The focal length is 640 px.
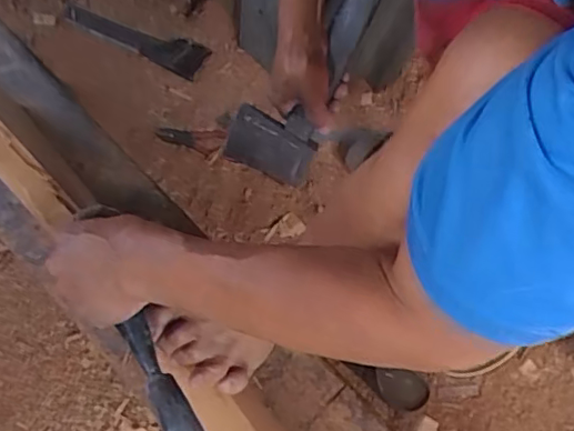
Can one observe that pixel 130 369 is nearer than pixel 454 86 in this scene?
No

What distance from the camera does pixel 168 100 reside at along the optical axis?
152.8 cm

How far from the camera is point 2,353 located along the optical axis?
1.01 metres

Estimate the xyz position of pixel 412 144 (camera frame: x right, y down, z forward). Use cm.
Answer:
(6.9, -3.9, 35.1)

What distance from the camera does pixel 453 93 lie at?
1.073ft

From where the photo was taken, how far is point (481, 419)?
1294 millimetres

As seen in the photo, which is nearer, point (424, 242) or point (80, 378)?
point (424, 242)

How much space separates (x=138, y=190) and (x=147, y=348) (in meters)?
0.32

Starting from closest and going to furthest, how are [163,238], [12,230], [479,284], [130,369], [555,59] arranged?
[555,59] → [479,284] → [163,238] → [130,369] → [12,230]

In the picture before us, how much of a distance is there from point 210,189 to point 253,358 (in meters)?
0.87

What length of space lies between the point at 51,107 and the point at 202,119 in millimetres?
691

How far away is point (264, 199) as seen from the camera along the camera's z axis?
1422 millimetres

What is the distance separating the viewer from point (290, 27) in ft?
2.20

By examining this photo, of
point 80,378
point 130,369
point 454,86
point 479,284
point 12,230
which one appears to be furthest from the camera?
point 80,378

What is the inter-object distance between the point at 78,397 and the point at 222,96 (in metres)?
0.78

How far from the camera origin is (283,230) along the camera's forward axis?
4.622 ft

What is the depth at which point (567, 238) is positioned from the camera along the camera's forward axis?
25.6 centimetres

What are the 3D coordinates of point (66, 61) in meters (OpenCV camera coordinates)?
(-0.527, -0.367, 1.506)

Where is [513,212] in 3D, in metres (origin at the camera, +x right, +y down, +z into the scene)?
(0.093, -0.001, 0.263)

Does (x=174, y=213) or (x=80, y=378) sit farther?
(x=80, y=378)

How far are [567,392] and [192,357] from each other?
39.20 inches

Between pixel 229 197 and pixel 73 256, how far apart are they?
3.050 ft

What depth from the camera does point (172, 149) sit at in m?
1.47
